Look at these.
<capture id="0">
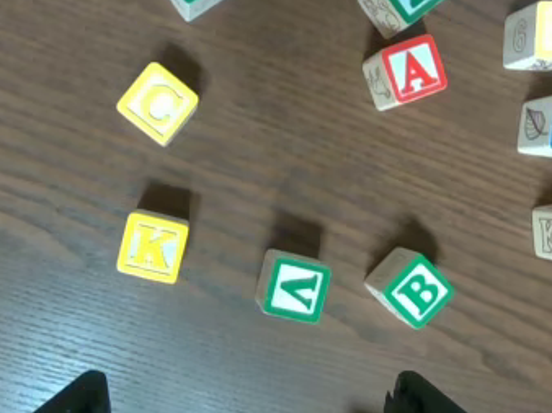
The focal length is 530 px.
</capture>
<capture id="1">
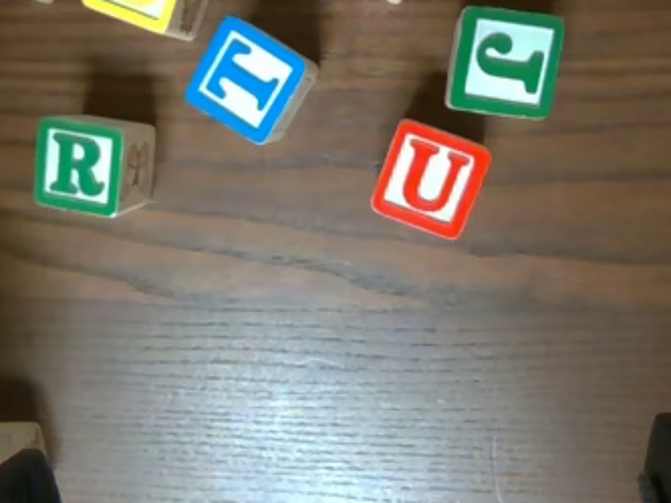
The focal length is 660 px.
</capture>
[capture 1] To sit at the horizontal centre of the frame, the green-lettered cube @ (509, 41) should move left.
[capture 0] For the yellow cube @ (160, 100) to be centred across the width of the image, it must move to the right.
